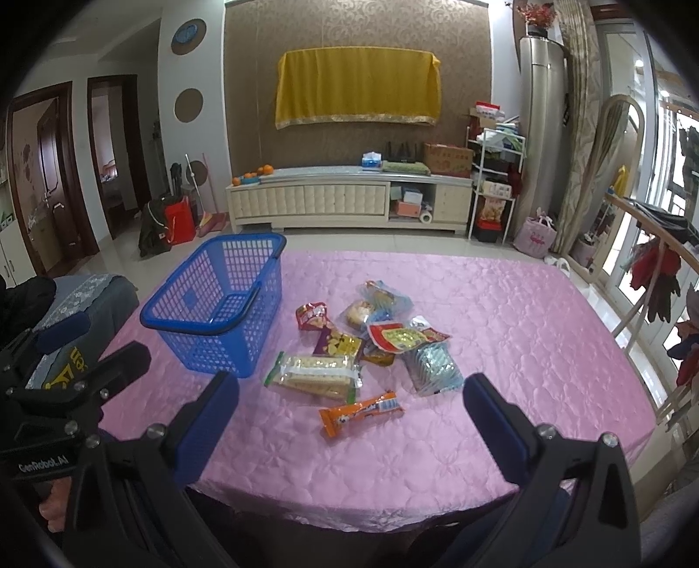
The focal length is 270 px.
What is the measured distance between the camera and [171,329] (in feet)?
0.973

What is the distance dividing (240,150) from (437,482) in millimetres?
2189

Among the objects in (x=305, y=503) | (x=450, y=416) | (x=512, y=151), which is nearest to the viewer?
(x=305, y=503)

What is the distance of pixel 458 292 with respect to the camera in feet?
1.762

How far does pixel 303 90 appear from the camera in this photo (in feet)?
4.637

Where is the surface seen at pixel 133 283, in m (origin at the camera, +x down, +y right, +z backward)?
(-0.105, -1.425, -1.297)

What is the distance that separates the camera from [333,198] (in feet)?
5.433

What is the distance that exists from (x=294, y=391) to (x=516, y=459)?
1.061 ft

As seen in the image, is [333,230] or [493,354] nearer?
[493,354]

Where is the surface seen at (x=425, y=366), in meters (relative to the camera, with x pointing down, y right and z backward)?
(0.094, 0.103, -0.357)

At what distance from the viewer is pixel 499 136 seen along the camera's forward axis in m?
1.305

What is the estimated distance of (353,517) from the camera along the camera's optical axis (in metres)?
0.236

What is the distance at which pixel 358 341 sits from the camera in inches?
16.52

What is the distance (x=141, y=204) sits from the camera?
98.68 inches

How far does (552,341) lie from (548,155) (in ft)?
6.044

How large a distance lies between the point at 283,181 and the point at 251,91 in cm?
81.7

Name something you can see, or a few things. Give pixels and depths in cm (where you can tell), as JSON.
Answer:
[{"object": "empty blue basket", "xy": [210, 306]}, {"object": "table", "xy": [503, 350], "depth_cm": 41.2}]
